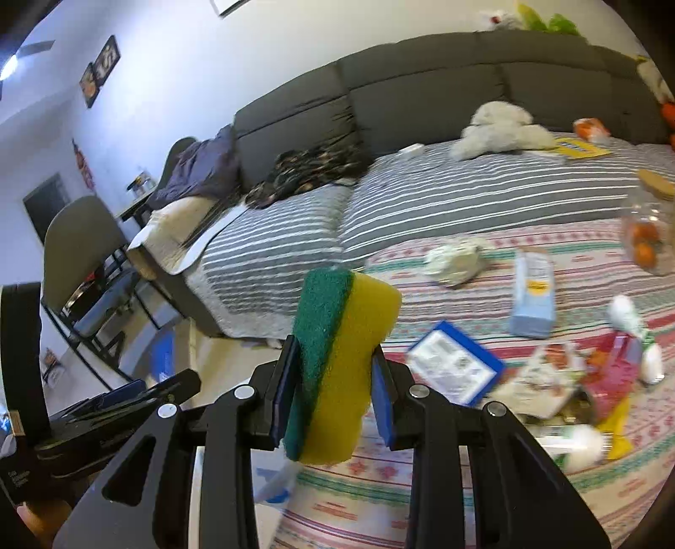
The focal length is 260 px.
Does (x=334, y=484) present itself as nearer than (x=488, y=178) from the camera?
Yes

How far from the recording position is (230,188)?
94.9 centimetres

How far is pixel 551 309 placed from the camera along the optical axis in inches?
7.44

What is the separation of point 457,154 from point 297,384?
0.628 metres

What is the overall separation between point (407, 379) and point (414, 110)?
0.881 meters

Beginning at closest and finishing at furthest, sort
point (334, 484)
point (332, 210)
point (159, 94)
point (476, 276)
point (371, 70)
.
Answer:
point (334, 484) < point (476, 276) < point (332, 210) < point (371, 70) < point (159, 94)

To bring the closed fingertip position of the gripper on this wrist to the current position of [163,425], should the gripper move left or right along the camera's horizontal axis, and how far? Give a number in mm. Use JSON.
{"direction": "left", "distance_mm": 49}

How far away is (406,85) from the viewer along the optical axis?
672mm

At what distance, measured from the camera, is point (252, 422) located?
0.064 meters

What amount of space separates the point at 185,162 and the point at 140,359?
3.443 feet

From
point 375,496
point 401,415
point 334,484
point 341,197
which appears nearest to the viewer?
point 401,415

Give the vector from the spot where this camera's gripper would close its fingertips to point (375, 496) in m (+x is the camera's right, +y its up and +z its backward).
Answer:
(0.035, -0.144, -0.030)

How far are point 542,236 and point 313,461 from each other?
1.332ft

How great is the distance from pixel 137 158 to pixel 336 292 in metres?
2.174

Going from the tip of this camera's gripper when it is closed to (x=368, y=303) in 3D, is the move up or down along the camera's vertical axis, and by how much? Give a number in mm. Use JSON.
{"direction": "up", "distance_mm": 28}

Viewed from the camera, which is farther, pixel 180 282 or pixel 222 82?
pixel 222 82

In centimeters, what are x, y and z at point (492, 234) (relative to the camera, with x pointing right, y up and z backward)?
(24.7, 7.0, -34.2)

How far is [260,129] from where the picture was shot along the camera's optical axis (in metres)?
0.925

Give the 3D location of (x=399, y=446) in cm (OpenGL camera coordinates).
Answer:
(1.9, -4.7, -6.2)

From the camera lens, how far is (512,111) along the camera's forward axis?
461 mm

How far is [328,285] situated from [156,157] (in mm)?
1952

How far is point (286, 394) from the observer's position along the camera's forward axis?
0.261 feet

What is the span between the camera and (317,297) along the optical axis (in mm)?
107

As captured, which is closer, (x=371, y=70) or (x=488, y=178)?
(x=488, y=178)

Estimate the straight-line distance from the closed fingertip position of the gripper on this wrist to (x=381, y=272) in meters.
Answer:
0.273

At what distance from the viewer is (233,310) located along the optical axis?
0.725 metres

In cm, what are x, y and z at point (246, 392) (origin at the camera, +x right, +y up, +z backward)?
(-2.6, -3.5, -7.2)
